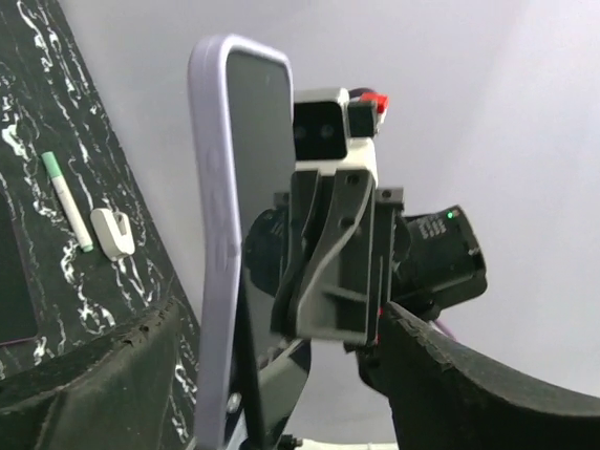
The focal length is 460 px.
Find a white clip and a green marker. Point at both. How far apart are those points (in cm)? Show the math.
White clip: at (112, 234), depth ≈ 56.1 cm
Green marker: at (67, 200), depth ≈ 52.4 cm
Gap across the image ≈ 5.4 cm
Depth gap = 56.1 - 52.4 = 3.7 cm
Total distance = √(gap across the image² + depth gap²) = √(5.4² + 3.7²) = 6.5 cm
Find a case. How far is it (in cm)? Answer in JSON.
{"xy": [211, 263], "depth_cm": 14.5}
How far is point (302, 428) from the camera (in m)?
0.829
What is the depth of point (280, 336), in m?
0.189
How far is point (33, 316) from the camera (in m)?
0.416
